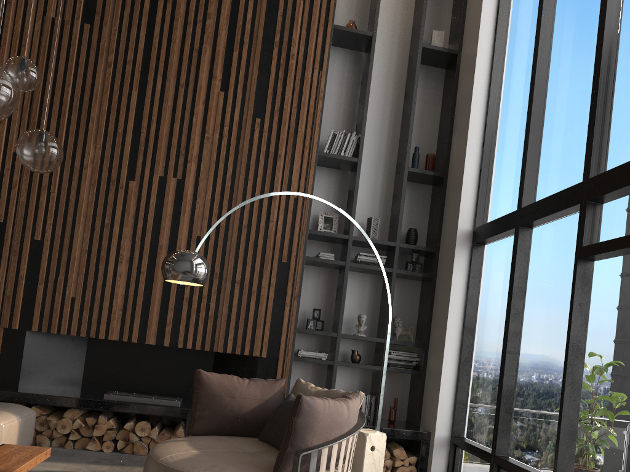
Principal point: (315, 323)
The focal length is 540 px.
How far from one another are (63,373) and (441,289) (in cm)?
387

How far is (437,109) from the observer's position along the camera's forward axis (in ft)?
20.1

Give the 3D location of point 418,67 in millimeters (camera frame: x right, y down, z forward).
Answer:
(1098, -2733, 5737)

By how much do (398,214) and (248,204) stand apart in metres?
1.60

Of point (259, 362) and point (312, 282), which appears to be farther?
point (312, 282)

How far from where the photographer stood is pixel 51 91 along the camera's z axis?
16.5 feet

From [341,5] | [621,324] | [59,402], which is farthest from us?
[621,324]

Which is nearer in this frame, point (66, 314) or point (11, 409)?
point (11, 409)

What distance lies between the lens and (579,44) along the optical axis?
4.11m

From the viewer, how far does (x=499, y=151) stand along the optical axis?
5.24 meters

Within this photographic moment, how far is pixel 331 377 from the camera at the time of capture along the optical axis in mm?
5587

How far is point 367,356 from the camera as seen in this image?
5938mm

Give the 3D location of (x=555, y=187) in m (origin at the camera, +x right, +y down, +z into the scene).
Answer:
(1.87, -1.07, 4.20)

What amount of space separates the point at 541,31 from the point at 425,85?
1.72 meters

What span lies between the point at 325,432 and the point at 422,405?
2.62 meters

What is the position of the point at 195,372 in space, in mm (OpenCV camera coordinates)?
(-926, 383, 4187)

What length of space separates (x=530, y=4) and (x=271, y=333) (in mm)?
3912

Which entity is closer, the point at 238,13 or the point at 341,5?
the point at 238,13

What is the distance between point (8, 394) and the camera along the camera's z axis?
4748 millimetres

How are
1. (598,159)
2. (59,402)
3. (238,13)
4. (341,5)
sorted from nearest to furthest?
(598,159) → (59,402) → (238,13) → (341,5)

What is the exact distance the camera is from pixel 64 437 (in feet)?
15.9

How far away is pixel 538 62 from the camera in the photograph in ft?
14.8

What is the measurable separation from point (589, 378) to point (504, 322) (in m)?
1.67
